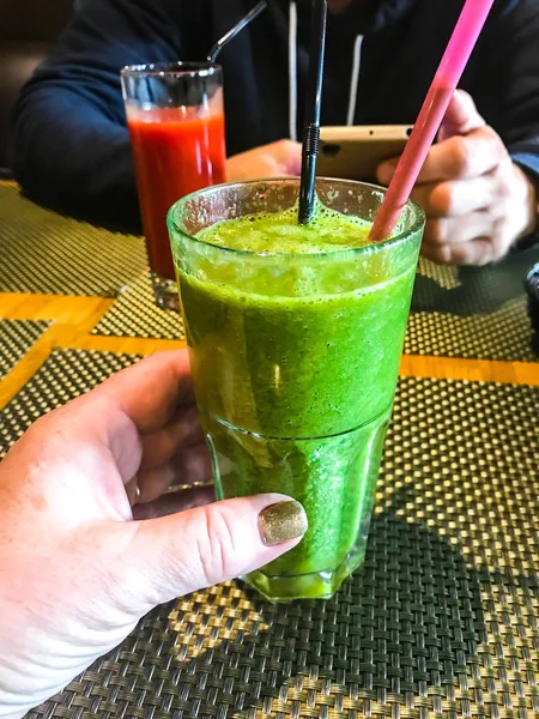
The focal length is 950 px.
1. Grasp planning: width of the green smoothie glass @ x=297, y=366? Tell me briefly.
Probably around 3.1 in.
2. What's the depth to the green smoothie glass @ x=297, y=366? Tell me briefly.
Depth: 13.9 in.
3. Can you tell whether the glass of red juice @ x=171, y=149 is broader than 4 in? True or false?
false
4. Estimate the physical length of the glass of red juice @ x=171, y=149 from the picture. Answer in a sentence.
I'd guess 5.5 in.
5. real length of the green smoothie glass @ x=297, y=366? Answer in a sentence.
My estimate is 6.3 in.
